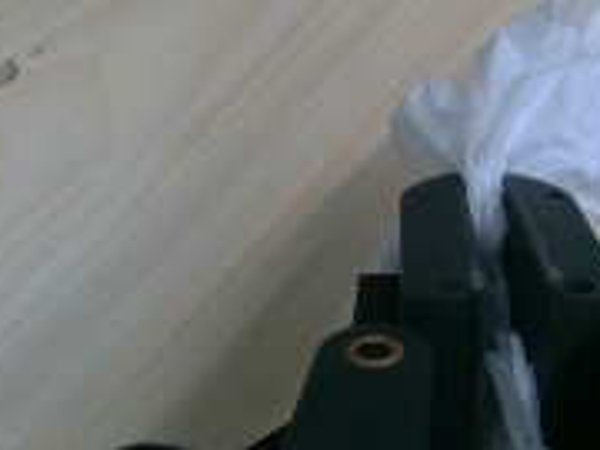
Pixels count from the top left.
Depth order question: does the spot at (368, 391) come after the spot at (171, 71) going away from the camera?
No.
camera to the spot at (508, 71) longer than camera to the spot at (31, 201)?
No.
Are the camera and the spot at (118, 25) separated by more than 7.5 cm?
Yes.
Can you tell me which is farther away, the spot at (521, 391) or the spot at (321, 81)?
The spot at (321, 81).
